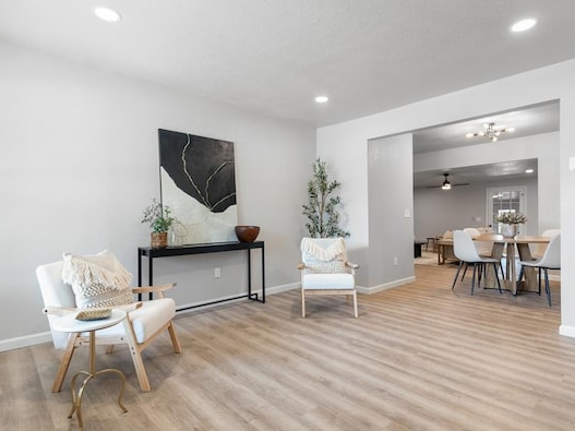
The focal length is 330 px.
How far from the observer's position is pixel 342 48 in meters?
2.79

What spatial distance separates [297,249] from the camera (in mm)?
4964

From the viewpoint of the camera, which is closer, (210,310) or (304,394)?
(304,394)

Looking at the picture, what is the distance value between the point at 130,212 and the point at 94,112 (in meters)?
0.98

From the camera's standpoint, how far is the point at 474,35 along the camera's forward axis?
101 inches

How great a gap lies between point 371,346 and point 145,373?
171 centimetres

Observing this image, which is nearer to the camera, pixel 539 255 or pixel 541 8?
pixel 541 8

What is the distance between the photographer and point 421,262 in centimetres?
782

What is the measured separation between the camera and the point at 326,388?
80.9 inches

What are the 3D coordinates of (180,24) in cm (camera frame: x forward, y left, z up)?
(244, 77, 138)

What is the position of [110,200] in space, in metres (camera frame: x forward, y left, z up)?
(3.25, 1.71, 0.15)

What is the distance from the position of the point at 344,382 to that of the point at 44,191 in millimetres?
2869

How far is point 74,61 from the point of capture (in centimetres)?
305

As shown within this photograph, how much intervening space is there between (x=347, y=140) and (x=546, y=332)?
3212 millimetres

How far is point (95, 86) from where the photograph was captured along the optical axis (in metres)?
3.18

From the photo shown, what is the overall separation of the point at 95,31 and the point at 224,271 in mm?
2705

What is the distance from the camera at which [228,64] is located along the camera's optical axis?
3.08 metres

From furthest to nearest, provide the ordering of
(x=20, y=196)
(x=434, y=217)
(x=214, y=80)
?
(x=434, y=217)
(x=214, y=80)
(x=20, y=196)

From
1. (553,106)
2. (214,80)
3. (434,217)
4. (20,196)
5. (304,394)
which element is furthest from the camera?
(434,217)

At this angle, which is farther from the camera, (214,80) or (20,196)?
(214,80)

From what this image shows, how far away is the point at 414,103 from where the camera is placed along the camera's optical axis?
404cm

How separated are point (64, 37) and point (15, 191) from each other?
1.29 m

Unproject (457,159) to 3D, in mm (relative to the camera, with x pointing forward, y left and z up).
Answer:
(6948, -3547, 1155)
